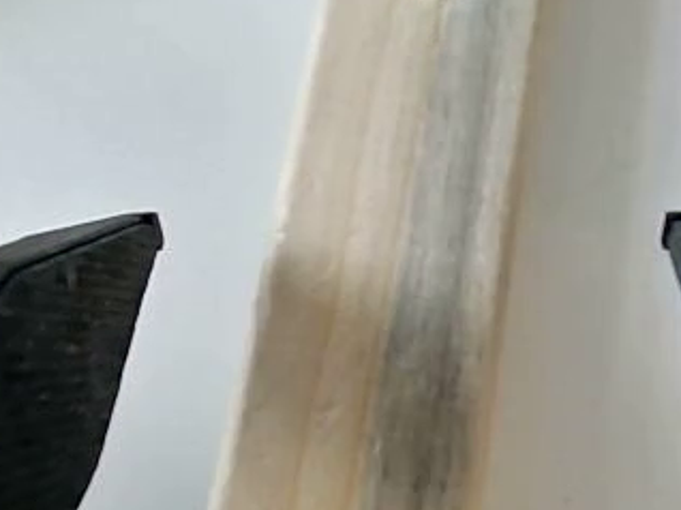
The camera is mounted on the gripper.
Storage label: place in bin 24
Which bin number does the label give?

Bin 24

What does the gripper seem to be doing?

It seems to be moving up to a long beige and grey strip, though the exact task isn't clear.

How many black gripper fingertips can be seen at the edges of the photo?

Two

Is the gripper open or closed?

Open

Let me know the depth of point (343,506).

3.9 inches

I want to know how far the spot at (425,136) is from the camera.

4.1 inches

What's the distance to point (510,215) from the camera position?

3.9 inches

